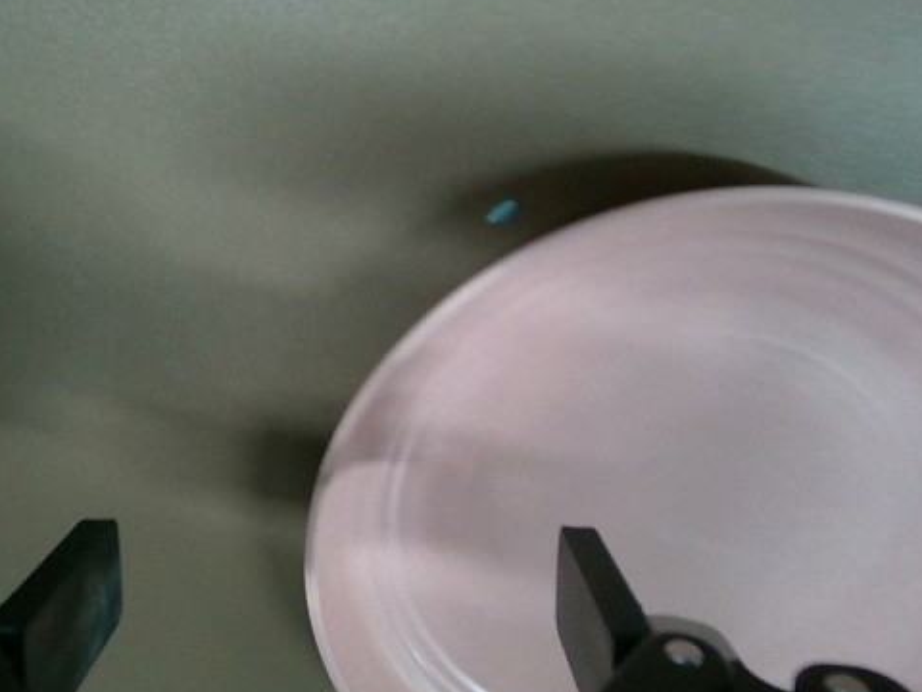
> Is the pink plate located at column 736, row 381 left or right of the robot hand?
right
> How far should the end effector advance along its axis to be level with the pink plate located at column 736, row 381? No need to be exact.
1 in
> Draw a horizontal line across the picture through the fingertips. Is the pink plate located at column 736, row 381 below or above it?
above
